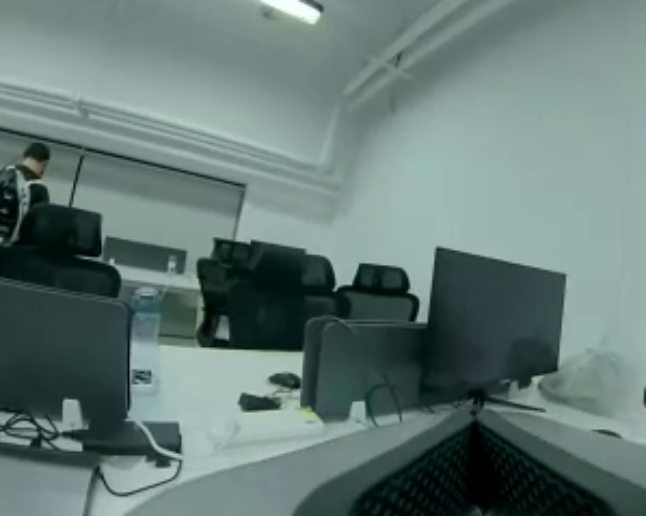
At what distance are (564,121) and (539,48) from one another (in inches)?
23.74

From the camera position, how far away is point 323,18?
9.086ft

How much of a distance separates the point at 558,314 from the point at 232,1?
11.858 feet

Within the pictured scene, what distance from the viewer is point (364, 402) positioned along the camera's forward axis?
0.801 m

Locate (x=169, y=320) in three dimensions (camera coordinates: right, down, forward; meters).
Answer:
(-1.412, 0.550, 3.127)

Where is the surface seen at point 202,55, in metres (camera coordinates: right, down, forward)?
(-1.295, -1.893, 3.069)

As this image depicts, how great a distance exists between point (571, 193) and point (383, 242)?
1.674m

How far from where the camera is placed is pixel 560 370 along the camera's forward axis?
2.920 ft

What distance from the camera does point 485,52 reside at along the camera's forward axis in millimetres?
1857

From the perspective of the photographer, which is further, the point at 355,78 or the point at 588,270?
the point at 355,78

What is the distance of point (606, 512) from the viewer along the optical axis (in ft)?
0.127

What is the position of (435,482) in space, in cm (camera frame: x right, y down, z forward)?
(2.7, 6.7, 8.2)

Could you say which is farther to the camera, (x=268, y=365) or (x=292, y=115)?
(x=292, y=115)

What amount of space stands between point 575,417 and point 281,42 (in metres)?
3.908

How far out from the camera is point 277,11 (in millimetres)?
2343

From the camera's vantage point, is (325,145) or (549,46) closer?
(549,46)

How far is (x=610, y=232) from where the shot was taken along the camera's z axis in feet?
3.060

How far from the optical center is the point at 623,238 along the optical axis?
0.876 metres

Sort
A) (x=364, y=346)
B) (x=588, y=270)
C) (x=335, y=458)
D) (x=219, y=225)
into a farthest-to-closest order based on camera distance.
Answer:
1. (x=219, y=225)
2. (x=588, y=270)
3. (x=364, y=346)
4. (x=335, y=458)

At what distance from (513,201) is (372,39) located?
236.6 cm

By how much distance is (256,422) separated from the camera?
0.711m

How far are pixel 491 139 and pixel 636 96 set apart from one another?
0.883 meters

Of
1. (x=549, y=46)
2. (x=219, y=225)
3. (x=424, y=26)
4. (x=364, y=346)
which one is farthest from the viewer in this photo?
(x=219, y=225)
